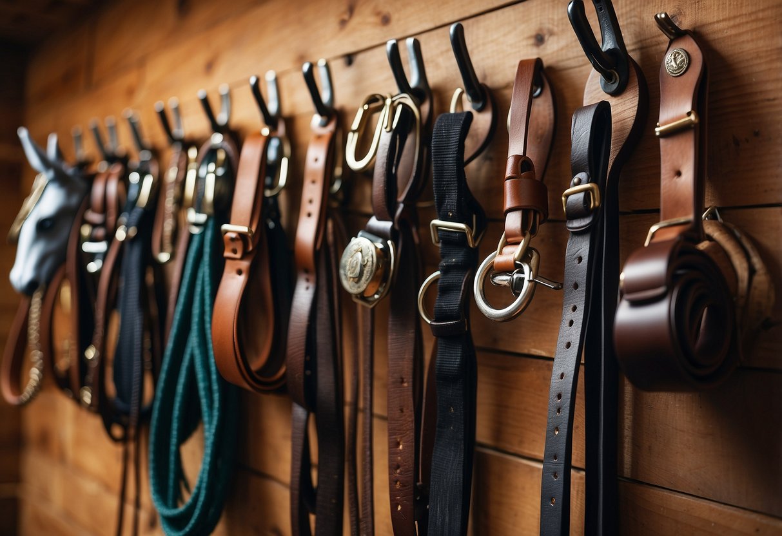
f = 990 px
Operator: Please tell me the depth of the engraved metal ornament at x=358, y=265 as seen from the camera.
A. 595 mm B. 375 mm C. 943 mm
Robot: C
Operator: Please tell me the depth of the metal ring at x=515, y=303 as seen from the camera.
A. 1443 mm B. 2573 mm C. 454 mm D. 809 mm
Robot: D
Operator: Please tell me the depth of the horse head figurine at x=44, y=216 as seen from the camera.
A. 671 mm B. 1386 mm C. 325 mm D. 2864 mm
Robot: B
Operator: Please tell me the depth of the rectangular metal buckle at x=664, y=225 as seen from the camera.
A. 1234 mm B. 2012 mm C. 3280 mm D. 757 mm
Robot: D
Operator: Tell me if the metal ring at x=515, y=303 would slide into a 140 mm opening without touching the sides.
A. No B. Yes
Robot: B
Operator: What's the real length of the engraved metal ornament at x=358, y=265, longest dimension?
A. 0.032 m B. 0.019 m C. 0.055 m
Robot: C
